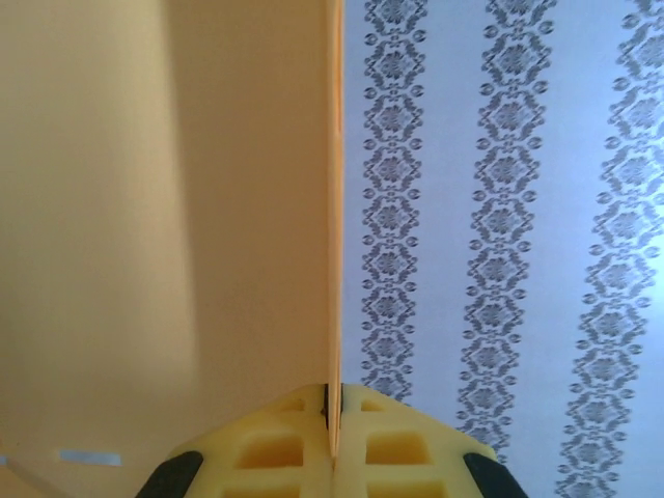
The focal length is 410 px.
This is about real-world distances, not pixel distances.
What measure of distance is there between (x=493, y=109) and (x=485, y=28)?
3.40 inches

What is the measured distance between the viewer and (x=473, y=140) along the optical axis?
472mm

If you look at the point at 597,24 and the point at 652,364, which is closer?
the point at 597,24

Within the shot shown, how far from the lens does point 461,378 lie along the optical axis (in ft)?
1.78

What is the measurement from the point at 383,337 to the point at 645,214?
33.7 cm

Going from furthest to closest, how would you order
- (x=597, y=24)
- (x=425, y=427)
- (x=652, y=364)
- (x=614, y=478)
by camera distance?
(x=614, y=478) → (x=652, y=364) → (x=597, y=24) → (x=425, y=427)

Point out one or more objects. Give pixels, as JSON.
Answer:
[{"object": "paper box", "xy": [157, 208]}]

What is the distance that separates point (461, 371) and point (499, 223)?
0.20 m

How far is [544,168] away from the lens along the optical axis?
46.1 cm

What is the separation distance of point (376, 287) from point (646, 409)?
0.36 metres

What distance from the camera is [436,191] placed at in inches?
19.50

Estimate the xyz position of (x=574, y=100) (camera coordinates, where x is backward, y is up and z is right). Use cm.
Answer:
(-43.8, 16.6, 26.3)

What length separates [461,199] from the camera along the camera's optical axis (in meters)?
0.49

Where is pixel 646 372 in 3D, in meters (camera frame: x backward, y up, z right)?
(-0.481, -0.143, 0.375)

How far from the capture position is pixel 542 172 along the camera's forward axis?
0.46 metres

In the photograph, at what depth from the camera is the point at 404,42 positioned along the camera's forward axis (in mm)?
465

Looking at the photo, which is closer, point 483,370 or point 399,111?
point 399,111

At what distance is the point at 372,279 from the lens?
1.770ft
